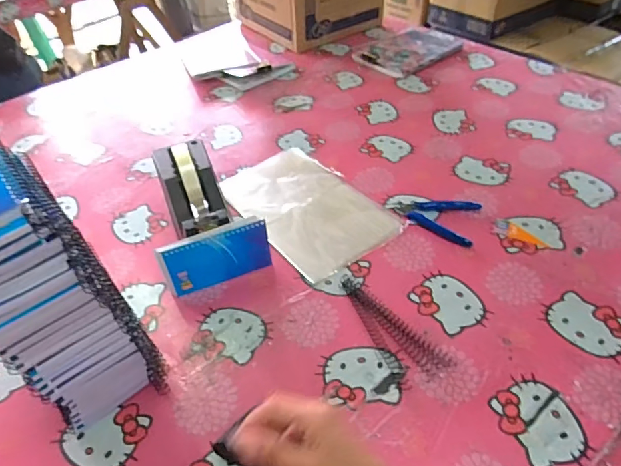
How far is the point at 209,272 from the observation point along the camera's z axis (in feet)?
1.836

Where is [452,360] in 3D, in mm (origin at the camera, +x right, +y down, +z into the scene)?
(151, 136, 484)

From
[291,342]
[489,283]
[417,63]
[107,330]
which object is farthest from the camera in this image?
[417,63]

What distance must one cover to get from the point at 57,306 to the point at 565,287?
55.2 centimetres

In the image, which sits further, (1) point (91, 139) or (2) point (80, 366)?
(1) point (91, 139)

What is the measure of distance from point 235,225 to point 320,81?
55.3cm

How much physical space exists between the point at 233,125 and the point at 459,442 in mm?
659

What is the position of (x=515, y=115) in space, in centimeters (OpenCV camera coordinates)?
(37.8, -21.9, 84.6)

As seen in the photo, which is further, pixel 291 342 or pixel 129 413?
pixel 291 342

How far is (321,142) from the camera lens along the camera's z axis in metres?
0.805

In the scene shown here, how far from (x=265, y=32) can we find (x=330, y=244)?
2.473 ft

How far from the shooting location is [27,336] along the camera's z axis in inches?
12.88

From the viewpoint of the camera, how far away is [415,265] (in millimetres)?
591

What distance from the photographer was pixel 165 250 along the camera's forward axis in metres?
0.514

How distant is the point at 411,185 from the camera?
70.6cm

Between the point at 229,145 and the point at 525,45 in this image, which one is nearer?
the point at 229,145

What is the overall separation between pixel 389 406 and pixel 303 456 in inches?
6.48

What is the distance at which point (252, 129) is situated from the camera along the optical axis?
2.776ft

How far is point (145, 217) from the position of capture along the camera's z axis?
67.1cm

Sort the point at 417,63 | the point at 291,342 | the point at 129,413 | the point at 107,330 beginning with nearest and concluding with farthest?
the point at 107,330
the point at 129,413
the point at 291,342
the point at 417,63

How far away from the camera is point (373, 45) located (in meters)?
1.063

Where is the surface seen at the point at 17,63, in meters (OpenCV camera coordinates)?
(-0.941, -0.544, 1.365)

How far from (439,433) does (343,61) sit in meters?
0.850
